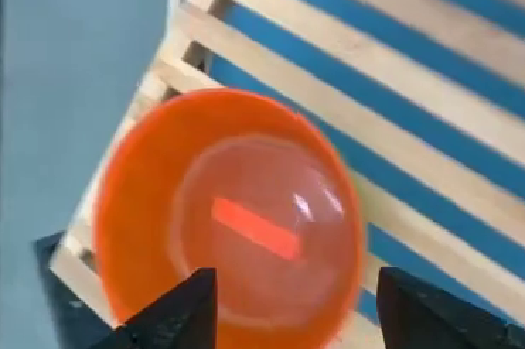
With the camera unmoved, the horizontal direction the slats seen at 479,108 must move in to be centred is left.
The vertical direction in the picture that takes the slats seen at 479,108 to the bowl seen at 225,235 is down.
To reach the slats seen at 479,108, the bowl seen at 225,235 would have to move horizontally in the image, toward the right.
